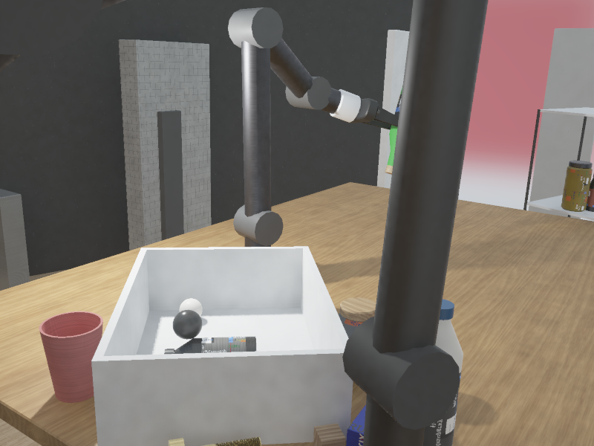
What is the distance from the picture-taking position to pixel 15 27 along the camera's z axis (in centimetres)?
24.6

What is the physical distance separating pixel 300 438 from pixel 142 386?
201 millimetres

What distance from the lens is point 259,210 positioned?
3.765 ft

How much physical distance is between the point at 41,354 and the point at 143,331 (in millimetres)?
160

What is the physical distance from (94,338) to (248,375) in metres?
0.228

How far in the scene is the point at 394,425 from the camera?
54.4 cm

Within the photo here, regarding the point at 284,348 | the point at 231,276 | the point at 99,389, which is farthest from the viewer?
the point at 231,276

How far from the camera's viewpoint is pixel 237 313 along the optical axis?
1048 mm

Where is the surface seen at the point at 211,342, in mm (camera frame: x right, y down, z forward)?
(-121, 169, 817)

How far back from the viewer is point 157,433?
0.677 m

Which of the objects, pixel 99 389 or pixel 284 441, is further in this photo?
pixel 284 441

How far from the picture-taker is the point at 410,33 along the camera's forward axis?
1.591 ft

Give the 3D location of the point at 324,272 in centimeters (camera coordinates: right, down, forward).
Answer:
(6.0, 10.9, 127.2)

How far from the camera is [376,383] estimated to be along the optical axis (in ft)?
1.731

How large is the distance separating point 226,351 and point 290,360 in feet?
0.548

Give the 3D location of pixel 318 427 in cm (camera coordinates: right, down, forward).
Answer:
(2.6, 24.3, 68.7)

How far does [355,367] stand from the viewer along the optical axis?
0.559 meters

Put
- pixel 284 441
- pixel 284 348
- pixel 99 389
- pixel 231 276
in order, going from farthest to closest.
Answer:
pixel 231 276 > pixel 284 348 > pixel 284 441 > pixel 99 389

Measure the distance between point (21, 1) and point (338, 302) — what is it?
92.6 centimetres

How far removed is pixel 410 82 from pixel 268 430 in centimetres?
44.4

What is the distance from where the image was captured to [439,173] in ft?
1.586
